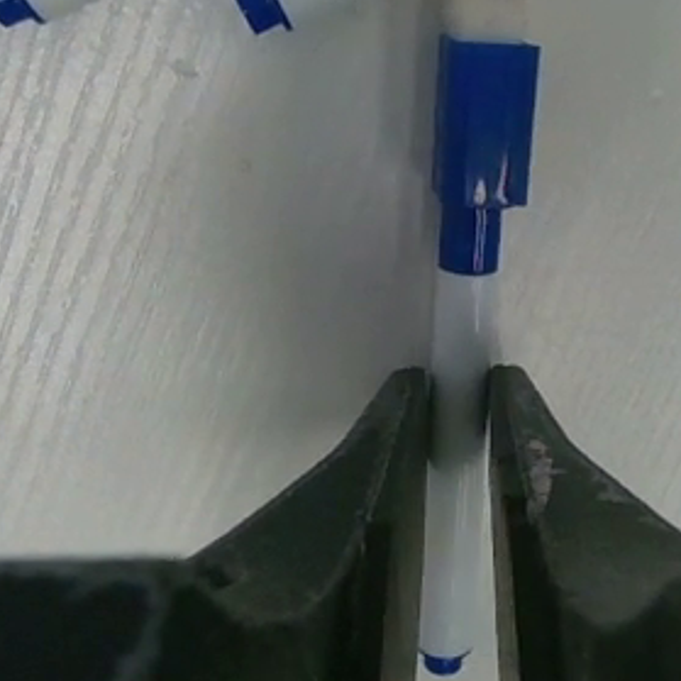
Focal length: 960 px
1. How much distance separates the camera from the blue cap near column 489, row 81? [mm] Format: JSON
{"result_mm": 130}
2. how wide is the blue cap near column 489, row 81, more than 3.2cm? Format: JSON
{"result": false}
